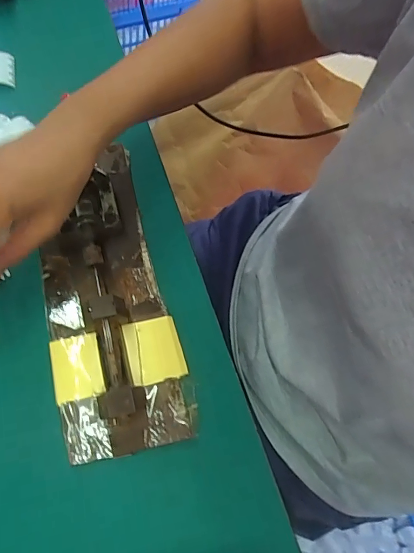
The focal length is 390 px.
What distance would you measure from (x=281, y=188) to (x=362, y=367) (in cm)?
60.9

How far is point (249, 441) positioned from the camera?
0.343 m

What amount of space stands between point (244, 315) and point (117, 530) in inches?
9.55

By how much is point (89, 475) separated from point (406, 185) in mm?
310

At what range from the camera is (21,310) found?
0.340 metres

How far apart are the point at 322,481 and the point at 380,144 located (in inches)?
13.80

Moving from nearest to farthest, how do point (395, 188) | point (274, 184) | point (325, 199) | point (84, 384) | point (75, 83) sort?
point (395, 188) → point (325, 199) → point (84, 384) → point (75, 83) → point (274, 184)

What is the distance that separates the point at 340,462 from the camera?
408 millimetres

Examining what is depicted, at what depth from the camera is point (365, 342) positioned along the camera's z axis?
27.3cm

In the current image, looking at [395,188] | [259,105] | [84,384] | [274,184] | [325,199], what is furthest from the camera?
[274,184]

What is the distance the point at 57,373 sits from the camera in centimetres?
31.4

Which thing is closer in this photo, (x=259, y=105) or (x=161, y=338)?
(x=161, y=338)

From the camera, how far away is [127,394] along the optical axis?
0.905 feet

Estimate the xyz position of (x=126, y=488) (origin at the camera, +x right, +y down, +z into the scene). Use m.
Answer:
(-0.067, 0.170, 0.320)

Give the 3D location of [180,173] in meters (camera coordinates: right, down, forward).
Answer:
(-0.061, -0.218, 0.824)

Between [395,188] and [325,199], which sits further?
[325,199]

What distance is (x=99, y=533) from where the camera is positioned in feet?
0.979

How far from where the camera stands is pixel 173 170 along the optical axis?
0.831 meters

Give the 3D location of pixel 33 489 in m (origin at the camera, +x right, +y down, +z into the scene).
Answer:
(-0.141, 0.171, 0.307)

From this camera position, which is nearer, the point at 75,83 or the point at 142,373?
the point at 142,373

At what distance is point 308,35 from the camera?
1.107 ft

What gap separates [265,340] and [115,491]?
7.65 inches

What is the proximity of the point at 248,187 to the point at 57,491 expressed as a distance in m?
0.657
